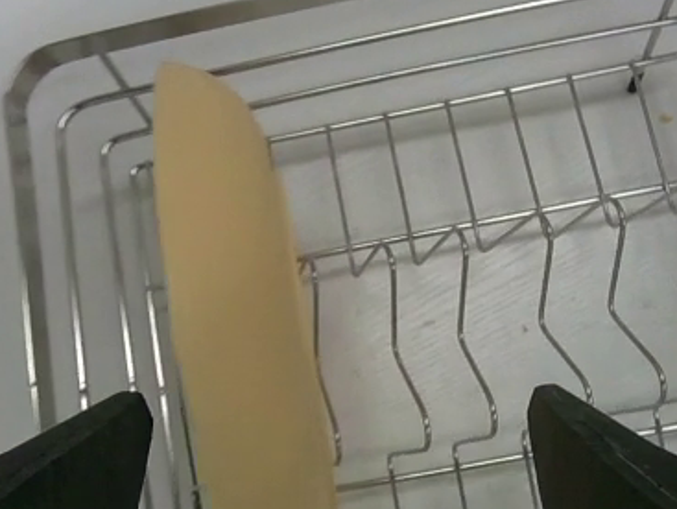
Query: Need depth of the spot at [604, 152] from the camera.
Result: Roughly 365 mm.
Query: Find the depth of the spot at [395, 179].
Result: Roughly 373 mm.
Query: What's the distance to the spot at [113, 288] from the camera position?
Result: Roughly 379 mm.
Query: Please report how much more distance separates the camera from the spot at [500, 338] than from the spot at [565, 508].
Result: Roughly 230 mm.
